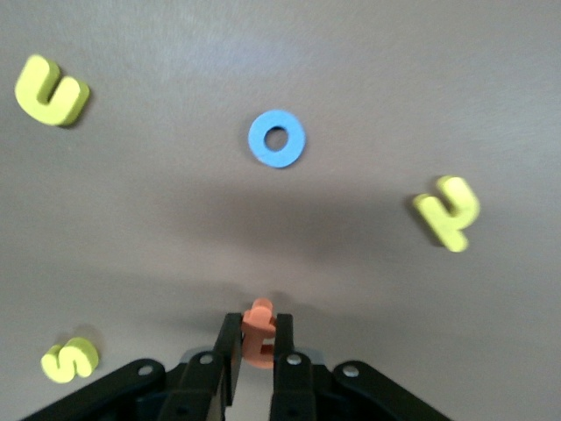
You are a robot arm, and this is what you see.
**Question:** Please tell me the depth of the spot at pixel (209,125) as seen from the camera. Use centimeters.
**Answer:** Around 16 centimeters

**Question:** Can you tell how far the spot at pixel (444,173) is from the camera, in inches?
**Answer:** Around 6 inches

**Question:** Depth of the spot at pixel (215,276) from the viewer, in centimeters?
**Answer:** Around 17 centimeters

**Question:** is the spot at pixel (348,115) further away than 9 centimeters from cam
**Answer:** Yes

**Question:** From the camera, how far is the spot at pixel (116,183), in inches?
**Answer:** Around 6 inches

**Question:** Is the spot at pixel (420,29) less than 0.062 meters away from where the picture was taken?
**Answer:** No

